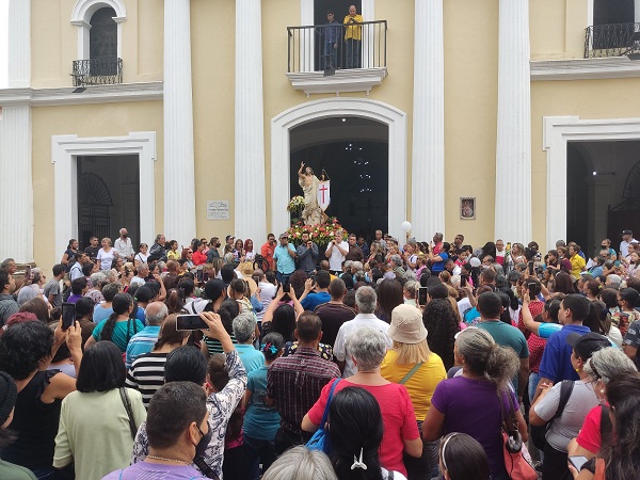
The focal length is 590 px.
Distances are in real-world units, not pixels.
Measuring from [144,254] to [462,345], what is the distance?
38.3 ft

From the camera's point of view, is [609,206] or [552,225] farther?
[609,206]

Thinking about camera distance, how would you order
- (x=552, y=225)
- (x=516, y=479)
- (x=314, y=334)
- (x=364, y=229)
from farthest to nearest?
1. (x=364, y=229)
2. (x=552, y=225)
3. (x=314, y=334)
4. (x=516, y=479)

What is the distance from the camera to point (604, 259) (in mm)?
11562

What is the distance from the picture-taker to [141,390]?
162 inches

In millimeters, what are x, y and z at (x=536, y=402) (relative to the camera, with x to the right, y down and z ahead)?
(1422, 1071, 3904)

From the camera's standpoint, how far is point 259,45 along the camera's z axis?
16.5 meters

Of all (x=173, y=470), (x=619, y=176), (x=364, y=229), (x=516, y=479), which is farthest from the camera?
(x=364, y=229)

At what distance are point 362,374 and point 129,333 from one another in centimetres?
291

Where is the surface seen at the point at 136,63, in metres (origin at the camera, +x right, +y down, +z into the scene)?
(-5.53, -5.31, 17.84)

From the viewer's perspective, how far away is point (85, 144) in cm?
1806

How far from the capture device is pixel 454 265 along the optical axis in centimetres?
1114

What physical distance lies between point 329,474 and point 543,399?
2.19 meters

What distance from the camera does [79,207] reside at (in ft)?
62.2

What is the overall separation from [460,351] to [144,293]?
3.99 meters

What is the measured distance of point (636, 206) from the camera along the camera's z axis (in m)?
18.9

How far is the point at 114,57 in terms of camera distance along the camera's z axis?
1817 centimetres

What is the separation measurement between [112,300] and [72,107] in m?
13.9

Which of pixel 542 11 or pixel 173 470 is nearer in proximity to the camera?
pixel 173 470

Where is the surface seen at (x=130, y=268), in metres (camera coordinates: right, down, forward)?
(-3.35, 0.50, 10.50)

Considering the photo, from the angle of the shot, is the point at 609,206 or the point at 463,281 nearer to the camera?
the point at 463,281

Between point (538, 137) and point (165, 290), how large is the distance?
37.2 ft

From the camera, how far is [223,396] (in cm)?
340
